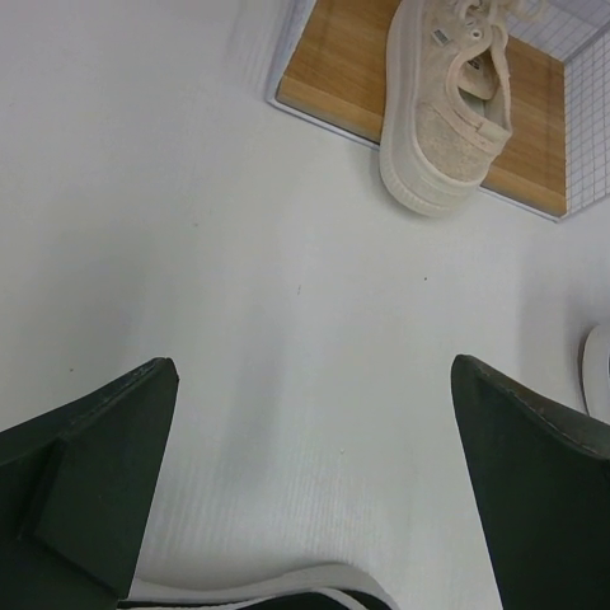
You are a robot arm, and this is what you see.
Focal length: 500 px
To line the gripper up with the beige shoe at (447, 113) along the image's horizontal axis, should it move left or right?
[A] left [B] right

B

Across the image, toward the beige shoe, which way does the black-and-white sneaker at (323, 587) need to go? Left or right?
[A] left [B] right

B

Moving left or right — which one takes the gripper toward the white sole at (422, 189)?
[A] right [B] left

A

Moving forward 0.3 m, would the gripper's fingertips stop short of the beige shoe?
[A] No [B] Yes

A

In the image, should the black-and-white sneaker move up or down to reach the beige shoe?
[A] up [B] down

A

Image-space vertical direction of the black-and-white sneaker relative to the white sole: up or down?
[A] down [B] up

A

